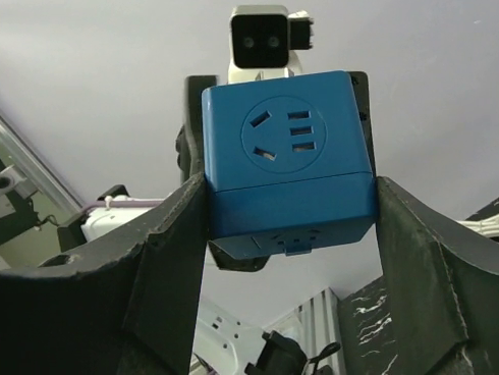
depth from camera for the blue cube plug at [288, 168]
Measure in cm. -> about 13.7 centimeters
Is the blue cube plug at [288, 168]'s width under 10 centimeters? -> yes
